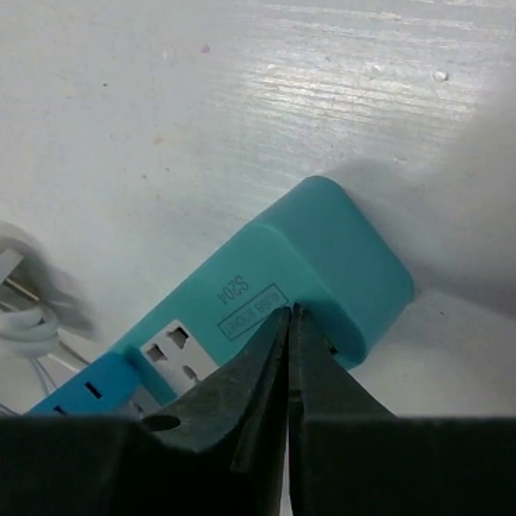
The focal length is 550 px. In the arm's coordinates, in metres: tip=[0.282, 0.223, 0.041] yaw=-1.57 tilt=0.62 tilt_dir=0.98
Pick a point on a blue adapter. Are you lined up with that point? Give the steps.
Blue adapter: pixel (310, 251)
Where the gripper would land if lowered vertically: (347, 265)
Error right in the picture ~ 0.002 m
Error up in the picture ~ 0.019 m
Picture right, in the arm's axes = (cos(yaw), sin(yaw)) = (cos(-1.57), sin(-1.57)) = (0.001, -1.000)
Picture up, in the arm's axes = (-sin(yaw), cos(yaw)) = (1.000, 0.001)
Move = error right * picture right + error up * picture up = 0.002 * (0.001, -1.000) + 0.019 * (1.000, 0.001) = (0.019, -0.002) m
Goal = tip + move = (0.282, 0.223) + (0.019, -0.002) = (0.301, 0.221) m
Length of the move = sqrt(0.019**2 + (-0.002)**2) = 0.019 m
Lined up (within 0.02 m)? 0.019 < 0.02, so yes
